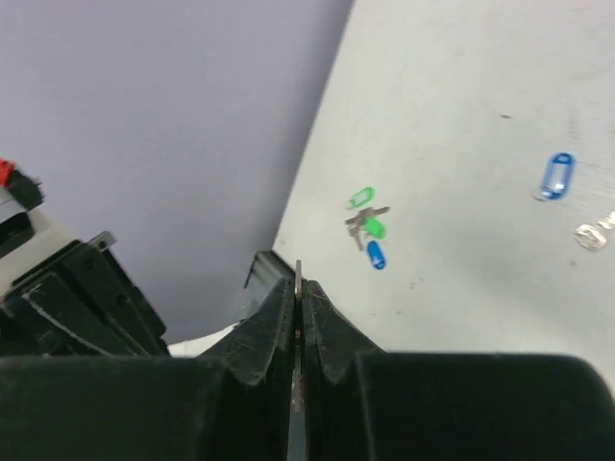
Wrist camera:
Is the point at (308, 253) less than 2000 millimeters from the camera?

Yes.

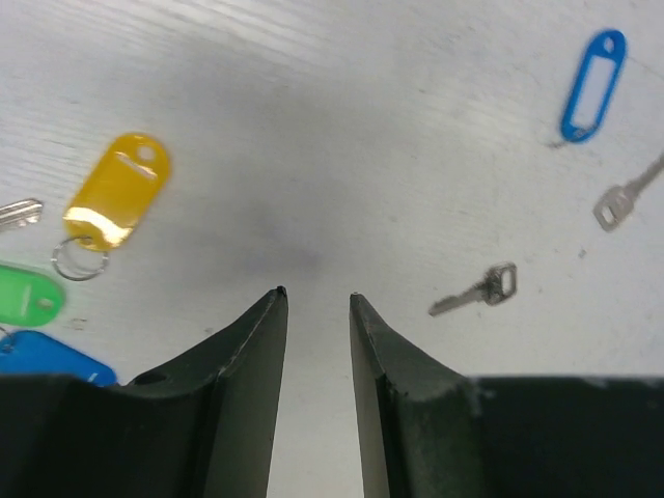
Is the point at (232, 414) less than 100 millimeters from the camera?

Yes.

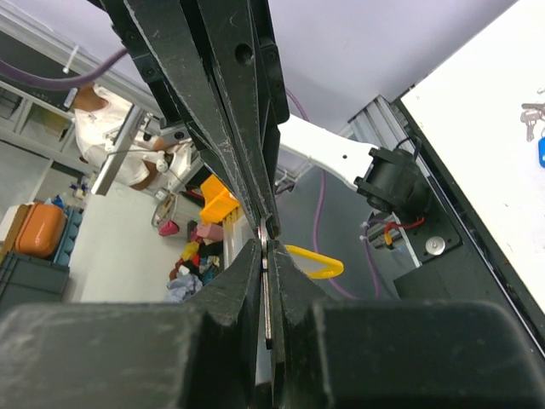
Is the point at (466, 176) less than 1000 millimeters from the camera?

Yes.

